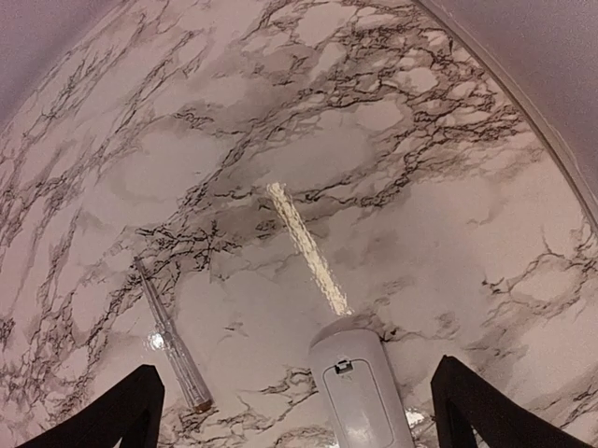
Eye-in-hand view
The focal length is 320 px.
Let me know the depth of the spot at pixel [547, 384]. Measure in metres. ~0.148m
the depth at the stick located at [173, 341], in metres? ~0.223m
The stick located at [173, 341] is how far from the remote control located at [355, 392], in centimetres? ~14.0cm
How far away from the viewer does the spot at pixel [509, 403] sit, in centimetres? ~6.0cm
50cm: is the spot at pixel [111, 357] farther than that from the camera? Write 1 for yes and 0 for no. 0
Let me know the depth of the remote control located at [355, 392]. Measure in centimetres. ~16.4cm
